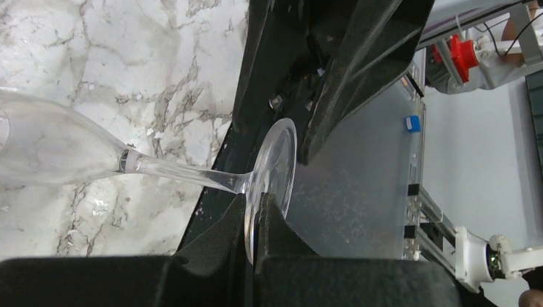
Input: Which is the far one, pixel (177, 244) or pixel (334, 145)?
Output: Pixel (334, 145).
Input: Work out how far pixel (51, 297) is from the camera's viewpoint. (Unit: inches)
Output: 1.2 inches.
Input: For this image, determine the depth of pixel (364, 256). (Unit: inches)
Output: 23.0 inches.
Input: Q: distance between pixel (324, 233) and pixel (364, 256), in inches?
Output: 5.1 inches.
Input: Depth-wise, which is further back, pixel (324, 233) or pixel (181, 131)?
Output: Pixel (324, 233).
Input: How far away from the viewer does pixel (184, 71) sit, in inches?
Output: 14.9 inches.
